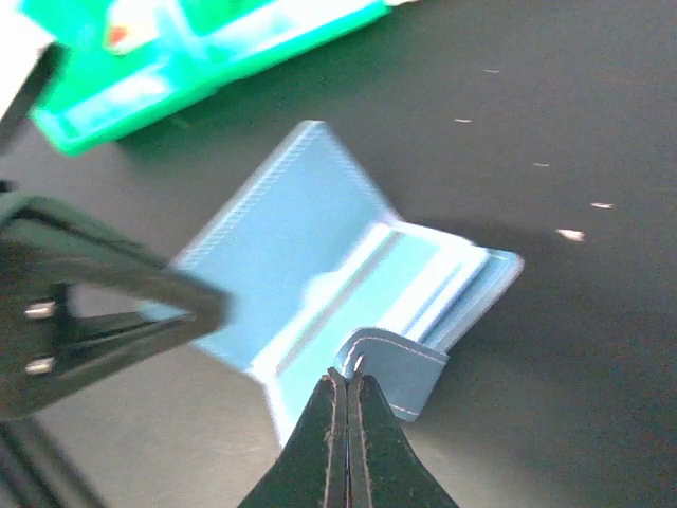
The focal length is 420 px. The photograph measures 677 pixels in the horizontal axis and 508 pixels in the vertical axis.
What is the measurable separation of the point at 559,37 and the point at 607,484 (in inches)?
8.09

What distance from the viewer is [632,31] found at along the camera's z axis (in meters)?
0.197

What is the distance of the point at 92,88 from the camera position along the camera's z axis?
32.3cm

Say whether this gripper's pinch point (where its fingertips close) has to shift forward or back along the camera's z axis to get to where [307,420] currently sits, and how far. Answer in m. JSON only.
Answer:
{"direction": "back", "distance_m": 0.025}

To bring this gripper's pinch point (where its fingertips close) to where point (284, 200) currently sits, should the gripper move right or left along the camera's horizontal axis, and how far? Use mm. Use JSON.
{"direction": "left", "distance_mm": 23}

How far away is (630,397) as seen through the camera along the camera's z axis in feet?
0.500

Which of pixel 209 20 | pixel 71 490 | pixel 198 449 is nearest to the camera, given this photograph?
pixel 198 449

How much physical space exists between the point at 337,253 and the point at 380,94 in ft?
0.362

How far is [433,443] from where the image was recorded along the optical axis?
0.565ft

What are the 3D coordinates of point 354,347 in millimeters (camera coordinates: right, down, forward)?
(5, 21, 93)

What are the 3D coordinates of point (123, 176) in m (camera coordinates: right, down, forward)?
(-0.157, -0.059, 0.307)

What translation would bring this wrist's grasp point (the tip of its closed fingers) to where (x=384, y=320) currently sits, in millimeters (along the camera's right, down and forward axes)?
(15, -11, 48)

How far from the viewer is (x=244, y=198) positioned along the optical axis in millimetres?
161

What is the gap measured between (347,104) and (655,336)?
191 mm

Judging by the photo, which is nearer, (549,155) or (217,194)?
(549,155)

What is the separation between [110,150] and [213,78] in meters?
0.128

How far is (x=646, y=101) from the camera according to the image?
0.606 feet

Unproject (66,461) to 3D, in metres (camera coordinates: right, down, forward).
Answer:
(-0.158, 0.122, 0.241)

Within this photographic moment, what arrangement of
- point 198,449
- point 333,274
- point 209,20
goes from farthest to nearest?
1. point 209,20
2. point 198,449
3. point 333,274

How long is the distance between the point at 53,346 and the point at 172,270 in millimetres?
48

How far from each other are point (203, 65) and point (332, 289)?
0.160m

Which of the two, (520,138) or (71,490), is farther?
(71,490)

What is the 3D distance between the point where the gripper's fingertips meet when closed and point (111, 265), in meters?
0.095

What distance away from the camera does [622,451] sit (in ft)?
0.487

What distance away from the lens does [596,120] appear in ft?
0.624

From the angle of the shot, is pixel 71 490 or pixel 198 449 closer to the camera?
pixel 198 449

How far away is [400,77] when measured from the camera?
0.240m
